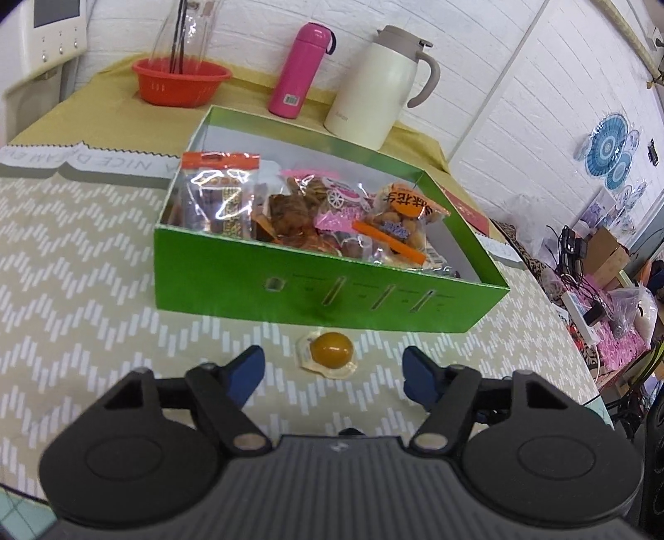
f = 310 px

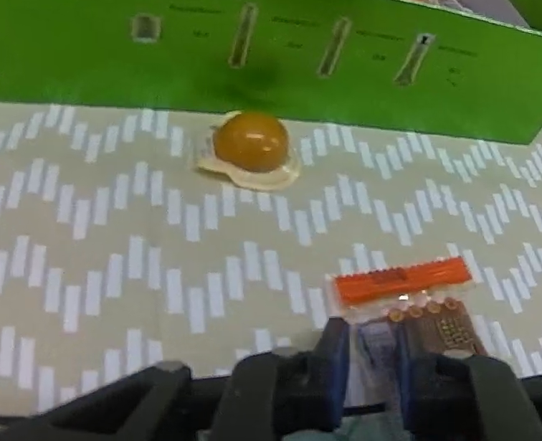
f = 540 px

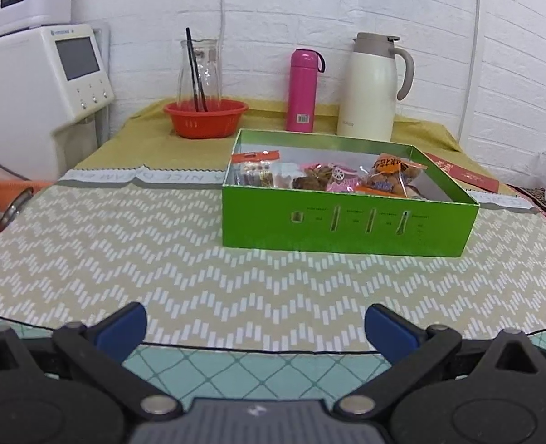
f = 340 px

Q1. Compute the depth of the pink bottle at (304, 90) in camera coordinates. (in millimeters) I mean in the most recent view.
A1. 716 millimetres or so.

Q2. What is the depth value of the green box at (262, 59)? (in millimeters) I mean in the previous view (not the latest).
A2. I'd estimate 207 millimetres.

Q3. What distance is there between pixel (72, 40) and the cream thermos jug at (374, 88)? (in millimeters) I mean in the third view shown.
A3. Roughly 676 millimetres in a straight line.

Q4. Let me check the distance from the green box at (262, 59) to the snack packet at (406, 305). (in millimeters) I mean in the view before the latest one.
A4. Roughly 110 millimetres in a straight line.

